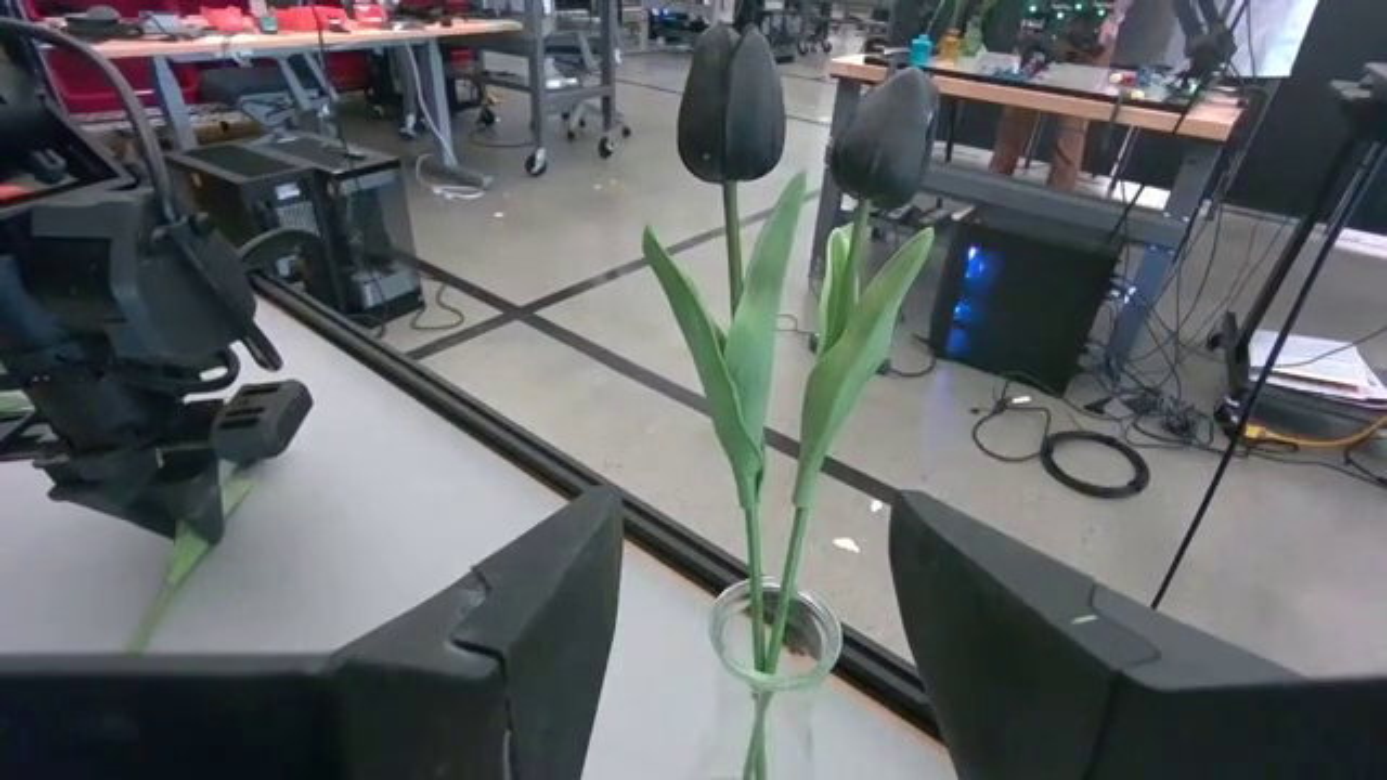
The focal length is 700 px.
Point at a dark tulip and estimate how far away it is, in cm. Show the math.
Location: (733, 100)
Edges: (681, 102), (781, 102)
Size in the image = 781 − 681 = 100 px
True size ≈ 3.1 cm
Distance = focal length × true size ÷ size in the image = 700 × 3.1 ÷ 100 = 21.7 cm
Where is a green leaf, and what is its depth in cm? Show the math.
Location: (850, 360)
Edges: (798, 465), (912, 236)
Size in the image = √((912 − 798)² + (465 − 236)²) = 256 px
True size ≈ 8.7 cm
Distance = focal length × true size ÷ size in the image = 700 × 8.7 ÷ 256 = 23.8 cm
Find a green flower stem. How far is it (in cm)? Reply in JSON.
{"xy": [729, 185], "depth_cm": 22.2}
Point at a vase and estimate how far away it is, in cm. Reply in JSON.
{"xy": [759, 735], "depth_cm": 25.6}
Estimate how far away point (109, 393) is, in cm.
35.3
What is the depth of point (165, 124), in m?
2.671
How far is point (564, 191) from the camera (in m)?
3.545
